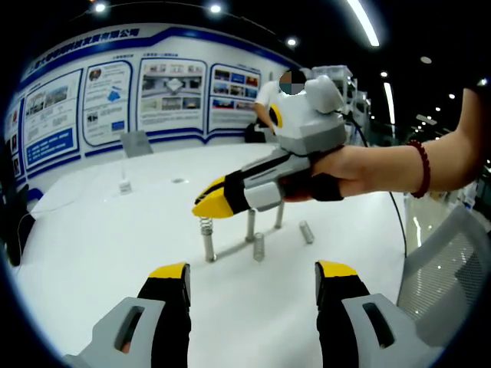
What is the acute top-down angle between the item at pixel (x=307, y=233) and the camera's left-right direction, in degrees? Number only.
88
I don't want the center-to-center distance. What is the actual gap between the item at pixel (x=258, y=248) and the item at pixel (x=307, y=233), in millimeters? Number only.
74
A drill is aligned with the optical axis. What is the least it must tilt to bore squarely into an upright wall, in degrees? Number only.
22
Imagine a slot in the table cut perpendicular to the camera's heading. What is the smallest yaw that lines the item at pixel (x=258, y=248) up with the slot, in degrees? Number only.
88
